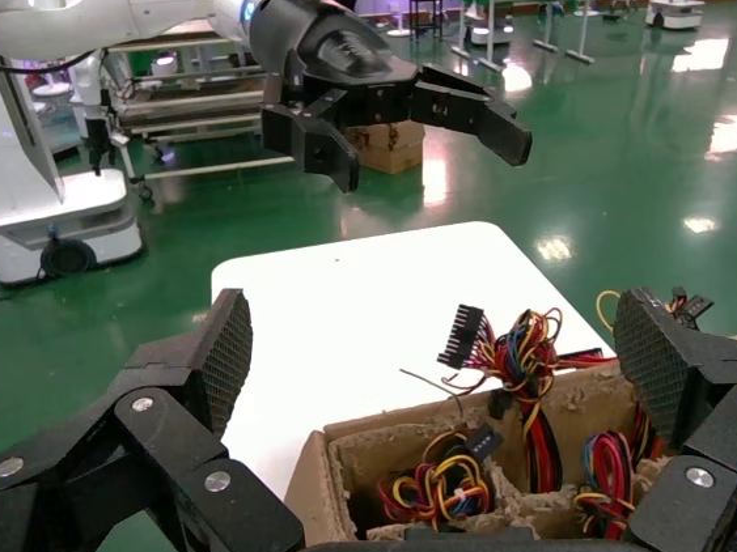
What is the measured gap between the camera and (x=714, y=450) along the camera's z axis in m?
0.08

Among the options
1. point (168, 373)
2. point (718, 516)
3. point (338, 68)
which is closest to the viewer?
point (718, 516)

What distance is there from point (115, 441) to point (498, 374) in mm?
337

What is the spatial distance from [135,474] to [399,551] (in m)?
0.05

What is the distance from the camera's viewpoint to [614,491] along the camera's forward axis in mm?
325

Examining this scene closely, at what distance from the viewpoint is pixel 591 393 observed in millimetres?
424

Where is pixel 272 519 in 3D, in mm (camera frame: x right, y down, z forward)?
(-12, 32, 75)

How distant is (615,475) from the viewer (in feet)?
1.07

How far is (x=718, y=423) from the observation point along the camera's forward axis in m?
0.09

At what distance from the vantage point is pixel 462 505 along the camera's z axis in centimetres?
33.1

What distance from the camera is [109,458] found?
95 millimetres

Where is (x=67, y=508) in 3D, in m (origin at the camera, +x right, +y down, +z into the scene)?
(-0.047, 0.037, 0.091)

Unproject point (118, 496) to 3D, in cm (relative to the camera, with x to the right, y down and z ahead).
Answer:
(-4.2, 3.7, 9.8)

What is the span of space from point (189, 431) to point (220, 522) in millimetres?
22

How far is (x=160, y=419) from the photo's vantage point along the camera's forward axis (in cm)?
9.6

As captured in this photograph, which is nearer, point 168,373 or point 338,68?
point 168,373

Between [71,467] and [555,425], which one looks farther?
[555,425]

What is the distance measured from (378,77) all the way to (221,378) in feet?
0.89

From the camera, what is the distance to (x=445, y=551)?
6.6 centimetres

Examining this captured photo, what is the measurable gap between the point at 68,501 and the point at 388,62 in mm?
325

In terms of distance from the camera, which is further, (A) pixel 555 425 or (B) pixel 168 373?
(A) pixel 555 425

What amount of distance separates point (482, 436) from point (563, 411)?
0.08m

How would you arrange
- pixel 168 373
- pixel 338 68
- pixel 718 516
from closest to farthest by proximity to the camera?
pixel 718 516 < pixel 168 373 < pixel 338 68
